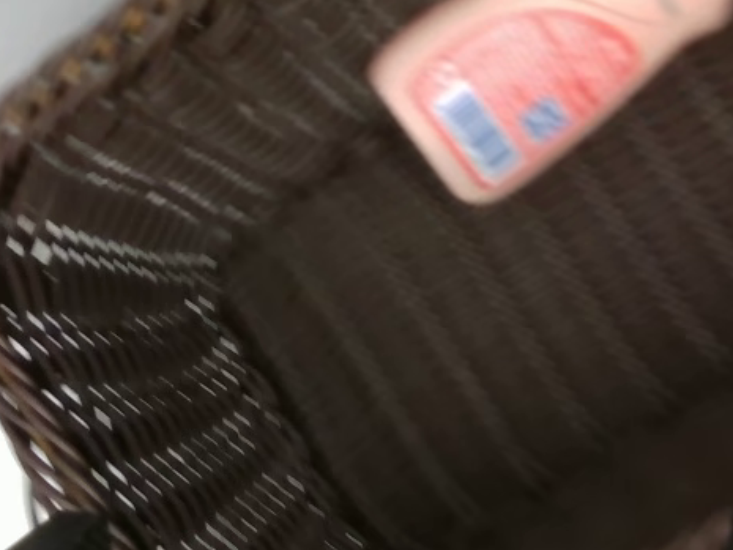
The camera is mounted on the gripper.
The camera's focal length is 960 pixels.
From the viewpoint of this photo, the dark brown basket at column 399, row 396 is 32.1 centimeters away.
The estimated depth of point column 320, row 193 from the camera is 32.7 centimeters.
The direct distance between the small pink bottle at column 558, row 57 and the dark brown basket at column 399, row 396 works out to 12.4 centimeters.
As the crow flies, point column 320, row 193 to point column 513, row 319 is 7.8 centimeters.
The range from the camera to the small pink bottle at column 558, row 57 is 26.0 centimeters.
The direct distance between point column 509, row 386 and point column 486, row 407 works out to 1.0 centimeters.
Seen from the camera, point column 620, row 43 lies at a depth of 25.8 centimeters.
